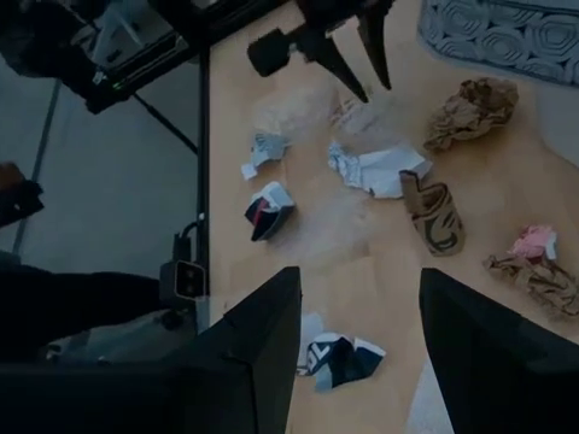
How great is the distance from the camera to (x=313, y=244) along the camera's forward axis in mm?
421

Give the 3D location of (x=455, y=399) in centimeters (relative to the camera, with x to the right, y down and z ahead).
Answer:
(3.5, 3.9, 8.0)

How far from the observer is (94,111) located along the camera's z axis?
788 mm

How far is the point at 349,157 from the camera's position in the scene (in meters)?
0.432

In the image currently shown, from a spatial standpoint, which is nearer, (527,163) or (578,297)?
(578,297)

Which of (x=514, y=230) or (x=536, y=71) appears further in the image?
(x=514, y=230)

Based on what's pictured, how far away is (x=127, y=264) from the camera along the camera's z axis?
171.8 centimetres

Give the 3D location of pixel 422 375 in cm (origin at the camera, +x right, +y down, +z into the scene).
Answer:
(11.1, 13.2, 31.7)

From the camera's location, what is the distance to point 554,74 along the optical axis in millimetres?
173

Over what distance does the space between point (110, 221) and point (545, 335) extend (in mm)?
2041

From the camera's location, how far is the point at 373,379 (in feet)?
1.108

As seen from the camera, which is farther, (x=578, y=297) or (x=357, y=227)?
(x=357, y=227)

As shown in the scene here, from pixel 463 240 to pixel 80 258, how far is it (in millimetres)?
1948

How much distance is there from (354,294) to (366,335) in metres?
0.040

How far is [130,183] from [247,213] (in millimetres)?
1639

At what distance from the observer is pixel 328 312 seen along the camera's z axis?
1.253 ft

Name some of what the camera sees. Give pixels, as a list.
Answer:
- clear film [334,115]

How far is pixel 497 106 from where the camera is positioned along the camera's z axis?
0.343 m
